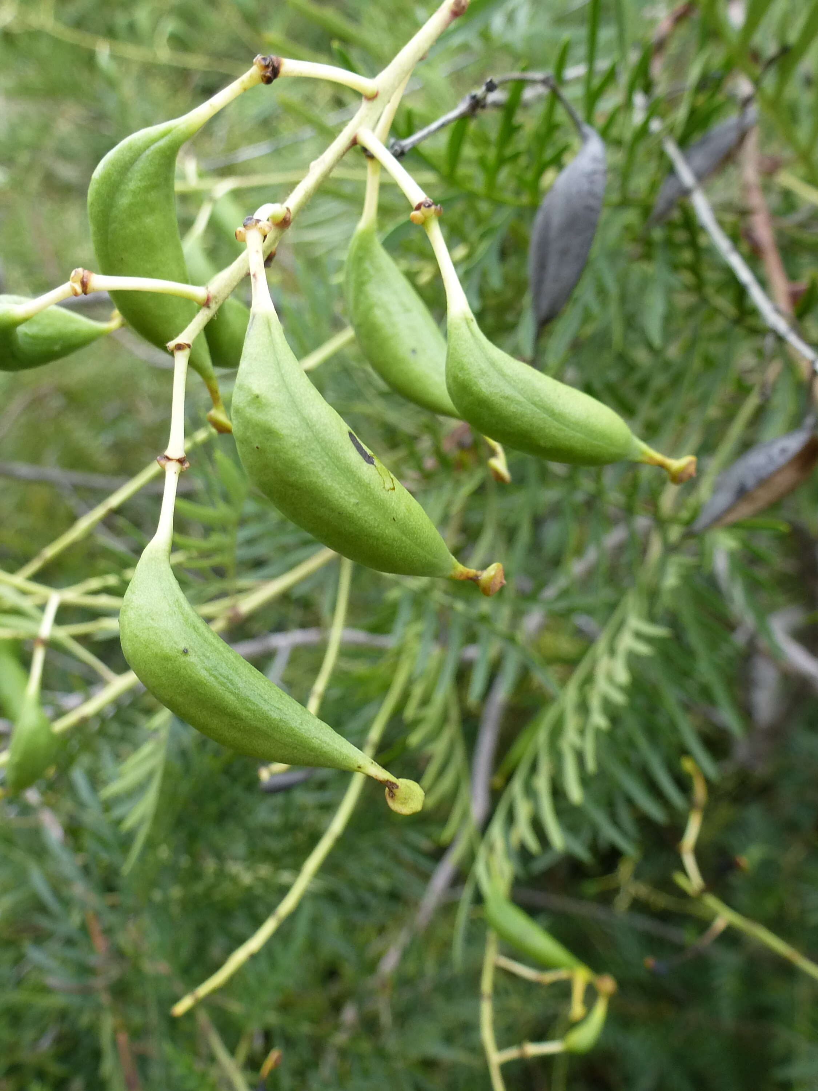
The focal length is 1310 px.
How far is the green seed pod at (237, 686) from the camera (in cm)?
10.8
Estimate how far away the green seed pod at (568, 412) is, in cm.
11.7
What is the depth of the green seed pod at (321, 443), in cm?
10.7
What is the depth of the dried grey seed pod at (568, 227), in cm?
14.6
